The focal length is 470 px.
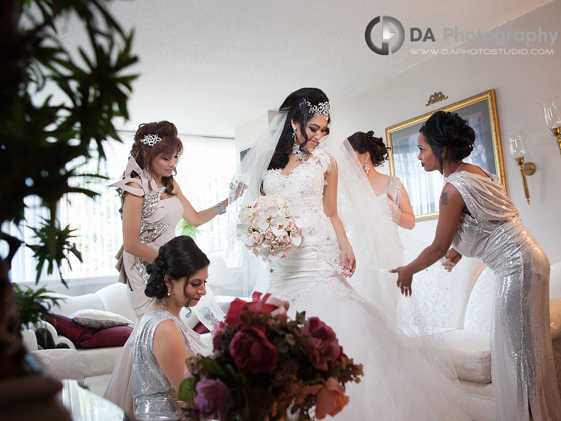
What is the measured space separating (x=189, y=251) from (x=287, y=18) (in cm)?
330

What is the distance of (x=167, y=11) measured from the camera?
4.30 metres

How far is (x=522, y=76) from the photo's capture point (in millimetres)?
4581

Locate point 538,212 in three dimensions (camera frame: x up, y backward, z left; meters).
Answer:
(-0.02, -4.50, -2.49)

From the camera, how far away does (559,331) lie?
2.96 meters

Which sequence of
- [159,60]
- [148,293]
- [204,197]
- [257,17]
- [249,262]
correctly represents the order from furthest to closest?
[204,197], [159,60], [257,17], [249,262], [148,293]

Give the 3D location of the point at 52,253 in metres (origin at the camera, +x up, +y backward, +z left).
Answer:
(-0.06, -0.61, 0.30)

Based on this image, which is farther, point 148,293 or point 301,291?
point 301,291

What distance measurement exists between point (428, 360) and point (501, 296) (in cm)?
53

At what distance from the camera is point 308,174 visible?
2678 millimetres

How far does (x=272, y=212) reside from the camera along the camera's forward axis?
2.42 m

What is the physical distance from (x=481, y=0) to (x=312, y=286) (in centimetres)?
339

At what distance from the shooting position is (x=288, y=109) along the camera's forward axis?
9.49 feet

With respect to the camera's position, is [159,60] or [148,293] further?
[159,60]

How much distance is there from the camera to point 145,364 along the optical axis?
1798mm

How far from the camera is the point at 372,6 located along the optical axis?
431cm

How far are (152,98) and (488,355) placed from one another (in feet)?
17.5

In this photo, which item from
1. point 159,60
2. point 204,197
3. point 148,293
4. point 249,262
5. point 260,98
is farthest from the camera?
point 204,197

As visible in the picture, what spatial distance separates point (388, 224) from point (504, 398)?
3.73ft

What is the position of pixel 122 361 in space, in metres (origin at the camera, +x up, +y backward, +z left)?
(-0.72, -2.24, 0.76)

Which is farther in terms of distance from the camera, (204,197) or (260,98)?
(204,197)

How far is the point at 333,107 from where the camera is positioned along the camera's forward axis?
7.02m

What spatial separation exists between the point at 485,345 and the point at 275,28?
3482 mm
